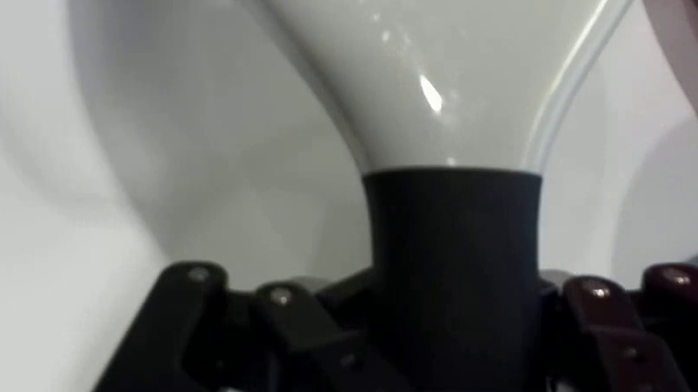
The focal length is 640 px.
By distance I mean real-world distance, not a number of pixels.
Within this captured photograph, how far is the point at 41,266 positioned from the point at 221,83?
0.280ft

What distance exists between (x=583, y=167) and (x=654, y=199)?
0.034 m

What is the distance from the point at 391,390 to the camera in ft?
0.294

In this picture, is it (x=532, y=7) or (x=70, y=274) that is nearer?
(x=532, y=7)

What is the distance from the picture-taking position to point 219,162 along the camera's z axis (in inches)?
8.55

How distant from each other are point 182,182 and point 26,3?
0.080 metres

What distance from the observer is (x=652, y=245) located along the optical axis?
267 millimetres

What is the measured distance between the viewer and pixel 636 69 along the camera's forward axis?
0.924 ft

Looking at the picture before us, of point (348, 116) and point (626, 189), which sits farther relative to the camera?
point (626, 189)

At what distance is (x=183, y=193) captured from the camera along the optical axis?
21.2 centimetres

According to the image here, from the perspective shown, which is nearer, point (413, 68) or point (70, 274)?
point (413, 68)

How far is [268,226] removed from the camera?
219mm

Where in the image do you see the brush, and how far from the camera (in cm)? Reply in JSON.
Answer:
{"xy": [438, 20], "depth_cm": 12.5}

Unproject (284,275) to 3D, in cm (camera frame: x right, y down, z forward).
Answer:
(-2.2, 2.7, 21.6)

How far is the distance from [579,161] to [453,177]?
0.516ft

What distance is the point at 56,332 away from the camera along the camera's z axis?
191 millimetres

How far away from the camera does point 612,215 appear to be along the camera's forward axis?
26.4cm

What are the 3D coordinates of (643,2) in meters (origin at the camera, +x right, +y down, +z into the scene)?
(0.129, -0.086, 0.290)
